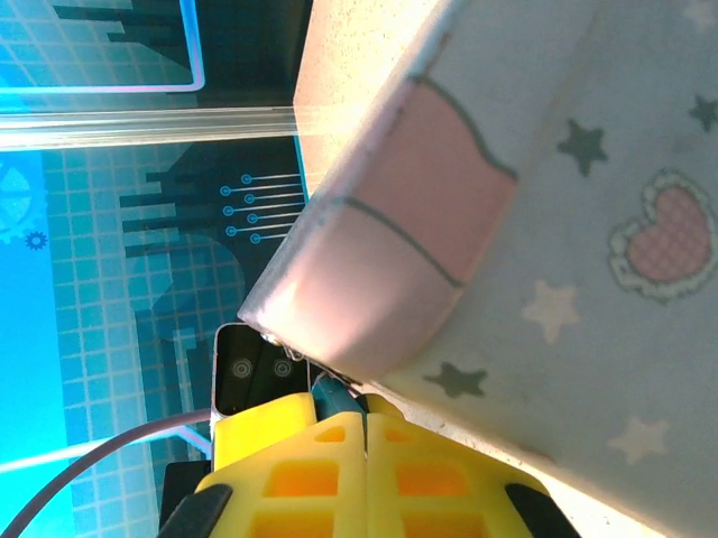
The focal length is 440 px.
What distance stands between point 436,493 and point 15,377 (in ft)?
2.579

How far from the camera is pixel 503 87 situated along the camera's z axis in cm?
6.5

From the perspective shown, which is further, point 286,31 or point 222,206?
point 222,206

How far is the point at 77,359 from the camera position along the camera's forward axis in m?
0.669

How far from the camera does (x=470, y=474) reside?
0.066 meters

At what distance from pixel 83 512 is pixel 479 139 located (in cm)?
79.9

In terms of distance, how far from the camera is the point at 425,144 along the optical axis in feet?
0.208

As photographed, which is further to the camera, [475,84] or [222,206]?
[222,206]

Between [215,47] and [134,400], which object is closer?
[215,47]

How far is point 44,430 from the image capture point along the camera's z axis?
0.641 meters

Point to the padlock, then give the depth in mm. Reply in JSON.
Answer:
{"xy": [333, 395], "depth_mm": 111}

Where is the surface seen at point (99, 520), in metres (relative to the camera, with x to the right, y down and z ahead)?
(-0.383, 0.363, 0.637)

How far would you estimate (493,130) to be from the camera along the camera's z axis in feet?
0.216

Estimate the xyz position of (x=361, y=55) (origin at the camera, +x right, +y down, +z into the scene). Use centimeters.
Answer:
(0.1, -19.9, 39.9)

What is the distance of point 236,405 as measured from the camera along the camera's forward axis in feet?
0.619

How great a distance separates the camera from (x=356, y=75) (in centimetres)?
42.0

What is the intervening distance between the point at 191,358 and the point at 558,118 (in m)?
0.729
